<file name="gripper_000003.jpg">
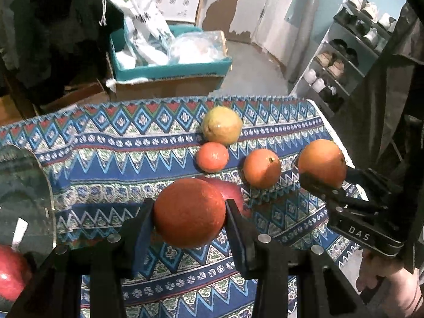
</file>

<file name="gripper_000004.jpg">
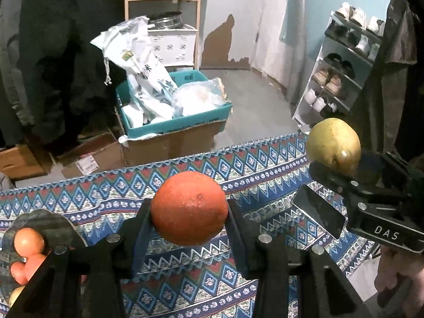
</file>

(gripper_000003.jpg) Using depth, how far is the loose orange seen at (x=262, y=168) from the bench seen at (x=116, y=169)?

20.9 centimeters.

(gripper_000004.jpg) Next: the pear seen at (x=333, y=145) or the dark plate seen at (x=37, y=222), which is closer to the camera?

The pear.

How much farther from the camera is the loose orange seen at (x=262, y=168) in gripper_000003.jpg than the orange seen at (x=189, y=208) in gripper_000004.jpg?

16.6 centimeters.

